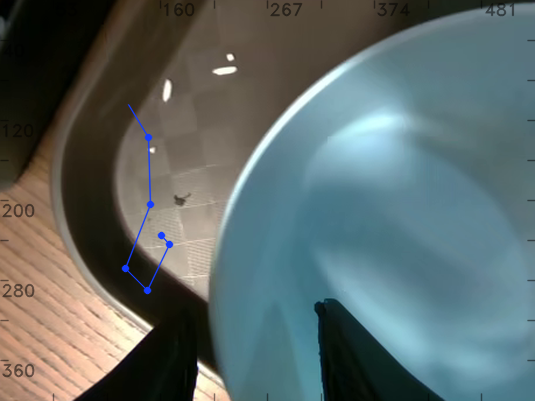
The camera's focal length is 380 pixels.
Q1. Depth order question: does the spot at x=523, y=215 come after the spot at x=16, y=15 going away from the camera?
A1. Yep

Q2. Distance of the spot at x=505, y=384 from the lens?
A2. 12.1cm

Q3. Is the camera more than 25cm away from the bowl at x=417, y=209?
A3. Nope

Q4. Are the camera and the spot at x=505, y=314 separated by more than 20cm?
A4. Nope

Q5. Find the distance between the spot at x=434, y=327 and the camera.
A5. 12.3cm

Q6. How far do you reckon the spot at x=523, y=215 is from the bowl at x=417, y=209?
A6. 3.1cm

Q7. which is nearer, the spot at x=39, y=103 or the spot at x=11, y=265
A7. The spot at x=39, y=103

